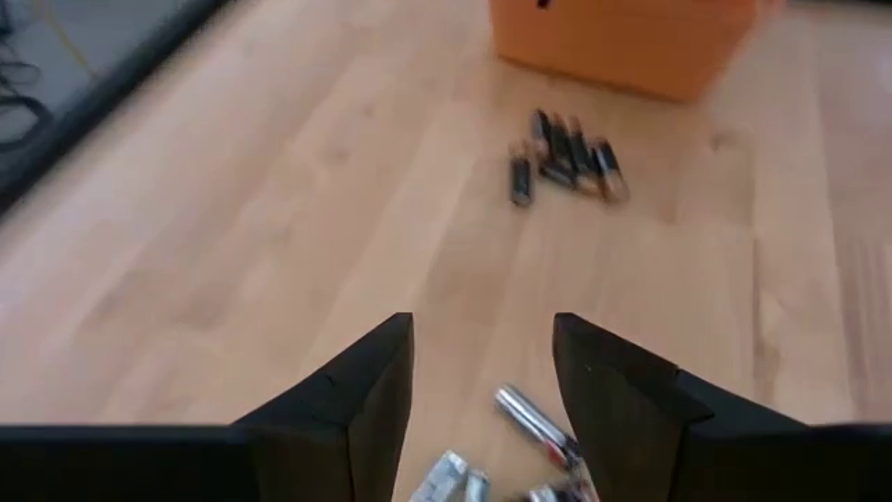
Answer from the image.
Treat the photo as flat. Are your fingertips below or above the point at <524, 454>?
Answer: above
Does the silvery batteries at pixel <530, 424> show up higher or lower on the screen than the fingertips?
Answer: lower
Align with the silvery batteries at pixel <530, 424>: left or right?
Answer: right
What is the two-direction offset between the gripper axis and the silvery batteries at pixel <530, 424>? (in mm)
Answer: right 30 millimetres and down 103 millimetres
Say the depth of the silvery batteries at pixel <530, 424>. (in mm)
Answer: 228 millimetres
